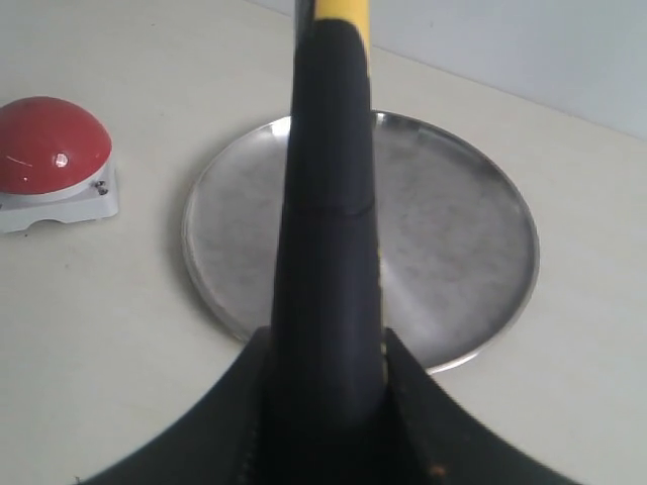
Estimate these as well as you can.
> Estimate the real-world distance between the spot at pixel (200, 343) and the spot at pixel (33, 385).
97 millimetres
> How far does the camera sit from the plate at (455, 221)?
390 millimetres
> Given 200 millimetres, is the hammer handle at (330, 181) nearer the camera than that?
yes
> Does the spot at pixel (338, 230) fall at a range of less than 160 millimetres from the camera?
yes
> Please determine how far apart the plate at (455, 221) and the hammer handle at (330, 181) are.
315 millimetres
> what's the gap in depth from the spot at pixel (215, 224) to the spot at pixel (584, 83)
85 millimetres
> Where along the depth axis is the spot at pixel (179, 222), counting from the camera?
384 millimetres
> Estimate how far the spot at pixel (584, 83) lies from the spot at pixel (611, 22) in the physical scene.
60 millimetres
